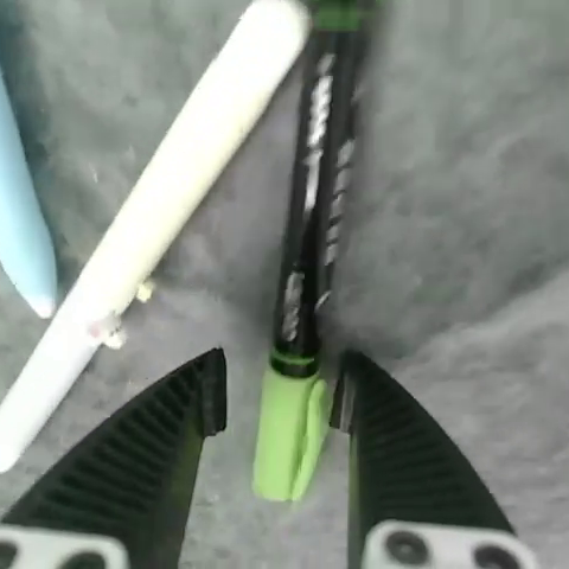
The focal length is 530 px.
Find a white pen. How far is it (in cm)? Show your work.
Location: (234, 91)
Edge pixels: (115, 219), (166, 251)
Span in pixels = sqrt((166 - 115)^2 + (251 - 219)^2) = 60 px
True span: about 1.2 cm
Depth = focal length * true span / span in pixels = 530 * 1.2 / 60 = 10.6 cm
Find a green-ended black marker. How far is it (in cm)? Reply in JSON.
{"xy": [294, 409], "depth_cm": 12.8}
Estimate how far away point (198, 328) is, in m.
0.130
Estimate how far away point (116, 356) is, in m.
0.137
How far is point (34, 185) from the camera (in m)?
0.115
